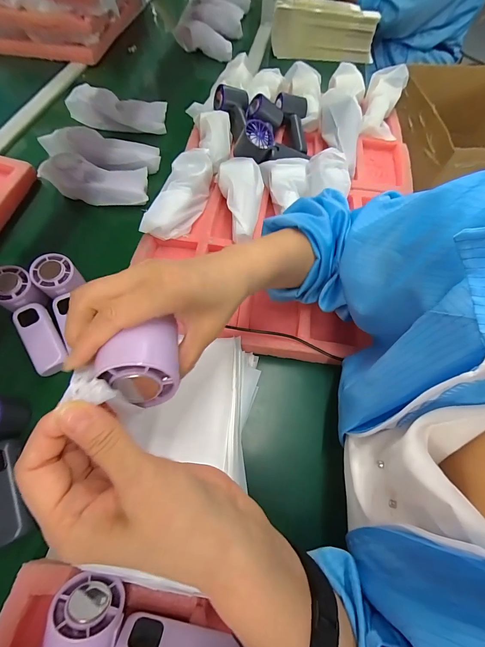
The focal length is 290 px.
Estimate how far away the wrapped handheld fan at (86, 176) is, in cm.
51.5
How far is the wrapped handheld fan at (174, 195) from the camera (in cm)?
47.4
